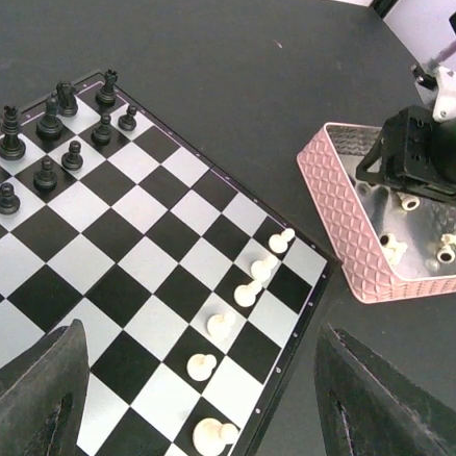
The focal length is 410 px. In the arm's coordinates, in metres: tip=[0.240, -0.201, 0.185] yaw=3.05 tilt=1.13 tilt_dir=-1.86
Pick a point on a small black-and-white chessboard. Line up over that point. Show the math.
Small black-and-white chessboard: pixel (147, 263)
Going straight down, the gripper lands at: (88, 438)
Error right in the image ≈ 0.022 m
Error up in the image ≈ 0.109 m
Image right, in the arm's axes = (cos(yaw), sin(yaw)) = (cos(3.05), sin(3.05)) = (-0.996, 0.091)
Image up, in the arm's axes = (-sin(yaw), cos(yaw)) = (-0.091, -0.996)
Move = error right × image right + error up × image up = 0.022 × (-0.996, 0.091) + 0.109 × (-0.091, -0.996) = (-0.032, -0.107) m
Goal = tip + move = (0.240, -0.201) + (-0.032, -0.107) = (0.208, -0.308) m
Distance to move = √((-0.032)² + (-0.107)²) = 0.112 m
Lined up to begin with (within 0.02 m)? 0.112 ≥ 0.02, so no
